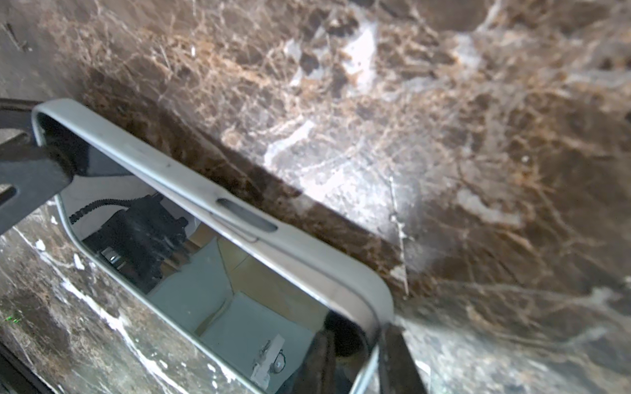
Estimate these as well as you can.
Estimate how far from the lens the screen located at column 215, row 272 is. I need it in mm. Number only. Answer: 132
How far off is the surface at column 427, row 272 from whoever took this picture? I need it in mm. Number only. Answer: 94
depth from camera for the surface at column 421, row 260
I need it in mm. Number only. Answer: 94
